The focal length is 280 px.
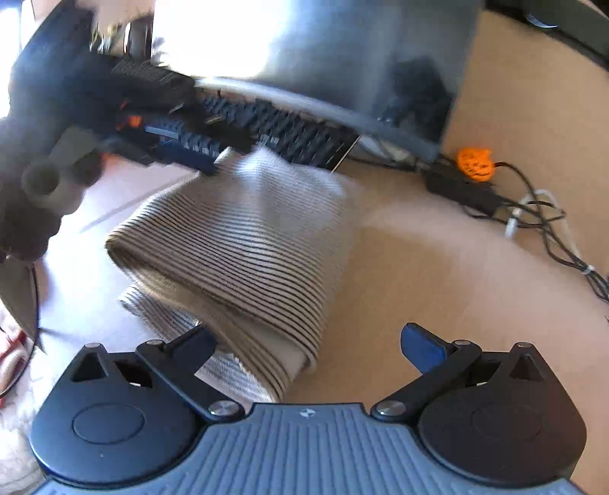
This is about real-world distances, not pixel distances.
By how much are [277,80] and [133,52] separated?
0.658 metres

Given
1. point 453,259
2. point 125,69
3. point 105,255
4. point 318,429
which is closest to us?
point 318,429

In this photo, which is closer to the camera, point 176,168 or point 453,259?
point 453,259

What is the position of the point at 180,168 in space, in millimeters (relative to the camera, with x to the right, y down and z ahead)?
(-180, -129, 358)

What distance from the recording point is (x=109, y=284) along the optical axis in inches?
8.29

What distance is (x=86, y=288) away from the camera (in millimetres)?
203

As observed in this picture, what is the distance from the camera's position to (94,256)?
0.231 meters

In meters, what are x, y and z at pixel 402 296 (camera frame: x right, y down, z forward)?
(0.081, 0.031, 0.234)

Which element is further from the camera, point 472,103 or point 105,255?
point 472,103

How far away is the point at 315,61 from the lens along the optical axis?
0.933 feet

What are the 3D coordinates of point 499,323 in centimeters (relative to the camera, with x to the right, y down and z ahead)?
(18.0, 6.0, 21.9)

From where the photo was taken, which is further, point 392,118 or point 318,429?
point 392,118

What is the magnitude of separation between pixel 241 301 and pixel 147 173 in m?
0.323

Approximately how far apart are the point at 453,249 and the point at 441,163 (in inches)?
6.64

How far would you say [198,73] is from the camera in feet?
1.387

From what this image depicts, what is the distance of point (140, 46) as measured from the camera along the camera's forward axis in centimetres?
55.1

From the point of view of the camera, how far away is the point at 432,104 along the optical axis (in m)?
0.227

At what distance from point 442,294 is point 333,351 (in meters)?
0.120

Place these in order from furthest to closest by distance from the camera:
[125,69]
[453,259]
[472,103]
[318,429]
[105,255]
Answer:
[472,103]
[453,259]
[105,255]
[125,69]
[318,429]

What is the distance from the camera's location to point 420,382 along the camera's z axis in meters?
0.065

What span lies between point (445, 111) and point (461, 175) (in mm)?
164

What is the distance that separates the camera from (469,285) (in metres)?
0.251

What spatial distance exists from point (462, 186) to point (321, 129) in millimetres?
214
